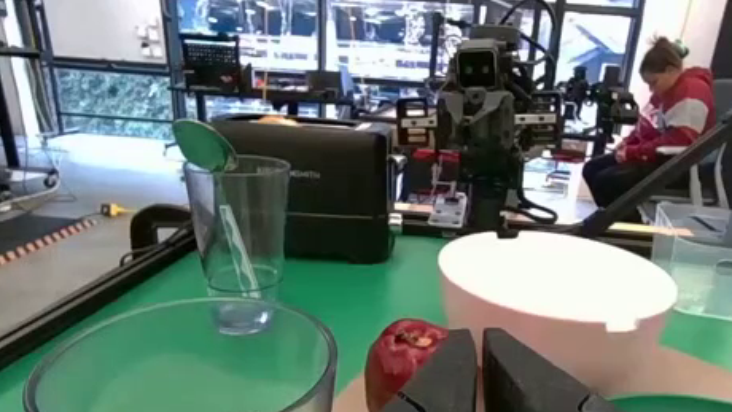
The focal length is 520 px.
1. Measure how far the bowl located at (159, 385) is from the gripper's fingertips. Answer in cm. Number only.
13.5
